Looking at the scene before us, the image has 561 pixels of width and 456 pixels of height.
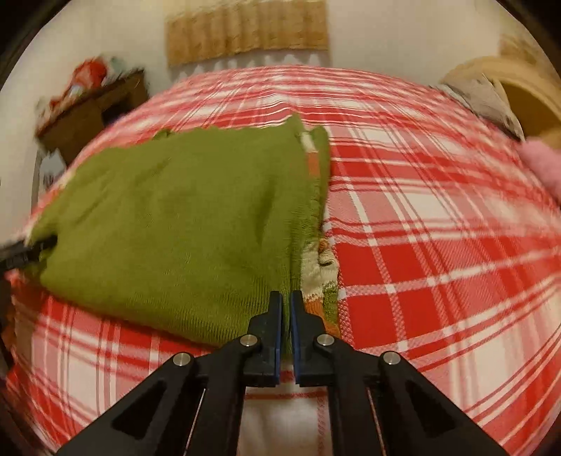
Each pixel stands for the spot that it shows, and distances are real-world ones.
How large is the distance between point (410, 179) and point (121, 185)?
33.3 cm

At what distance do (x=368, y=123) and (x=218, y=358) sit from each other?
1.298 ft

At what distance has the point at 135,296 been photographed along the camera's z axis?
10.2 cm

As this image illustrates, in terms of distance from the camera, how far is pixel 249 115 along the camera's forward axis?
1.112ft

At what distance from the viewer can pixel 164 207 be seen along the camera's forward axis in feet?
0.479

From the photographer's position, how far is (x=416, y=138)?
289mm

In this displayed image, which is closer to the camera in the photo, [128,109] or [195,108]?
[195,108]

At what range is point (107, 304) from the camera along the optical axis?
0.340 feet

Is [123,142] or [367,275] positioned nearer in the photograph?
[367,275]

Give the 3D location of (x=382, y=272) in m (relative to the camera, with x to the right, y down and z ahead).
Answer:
(0.070, 0.022, 0.139)

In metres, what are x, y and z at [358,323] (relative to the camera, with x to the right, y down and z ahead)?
(0.045, 0.049, 0.118)

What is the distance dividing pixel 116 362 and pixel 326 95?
1.952 ft

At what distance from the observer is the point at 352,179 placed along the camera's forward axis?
21.0 cm

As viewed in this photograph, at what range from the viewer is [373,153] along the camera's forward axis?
24.9 centimetres

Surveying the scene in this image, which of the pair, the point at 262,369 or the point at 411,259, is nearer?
the point at 262,369

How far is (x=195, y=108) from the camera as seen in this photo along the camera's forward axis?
409mm

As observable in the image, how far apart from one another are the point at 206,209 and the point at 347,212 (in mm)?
114

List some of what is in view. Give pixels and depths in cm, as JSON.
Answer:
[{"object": "sweater", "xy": [175, 210], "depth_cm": 14.3}, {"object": "bed cover", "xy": [438, 246], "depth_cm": 15.0}]
